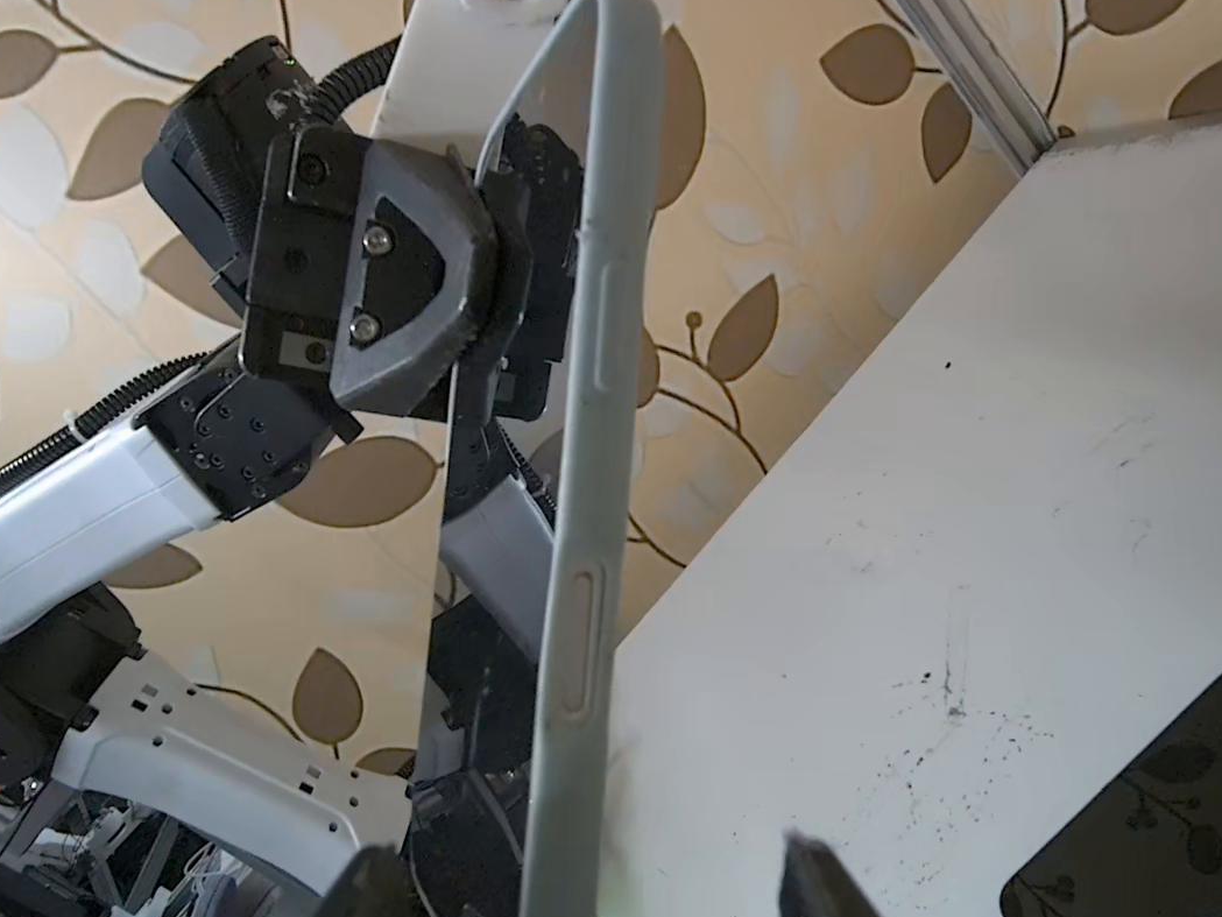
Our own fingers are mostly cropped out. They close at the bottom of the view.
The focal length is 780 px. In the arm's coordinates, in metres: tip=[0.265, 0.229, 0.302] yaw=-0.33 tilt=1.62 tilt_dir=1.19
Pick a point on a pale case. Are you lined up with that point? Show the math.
Pale case: pixel (587, 487)
Where the gripper would land if it went straight down: (584, 891)
Gap right in the image ~ 0.027 m
Gap up in the image ~ 0.026 m
Image right, in the arm's axes = (cos(yaw), sin(yaw)) = (cos(-0.33), sin(-0.33)) = (0.946, -0.324)
Image up, in the arm's axes = (-sin(yaw), cos(yaw)) = (0.324, 0.946)
Move = gap right * image right + gap up * image up = 0.027 * (0.946, -0.324) + 0.026 * (0.324, 0.946) = (0.034, 0.016) m
Goal = tip + move = (0.265, 0.229) + (0.034, 0.016) = (0.299, 0.245) m
Distance to move = sqrt(0.034**2 + 0.016**2) = 0.038 m
Lined up (within 0.02 m)? 0.038 >= 0.02, so no
